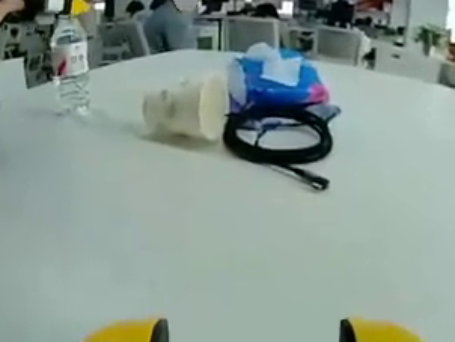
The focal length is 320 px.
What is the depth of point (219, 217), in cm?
23.7
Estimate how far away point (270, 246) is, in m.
0.210
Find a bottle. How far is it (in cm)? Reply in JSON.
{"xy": [70, 42], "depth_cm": 39.3}
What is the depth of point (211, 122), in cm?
34.9
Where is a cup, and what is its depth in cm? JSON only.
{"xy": [193, 107], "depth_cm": 32.7}
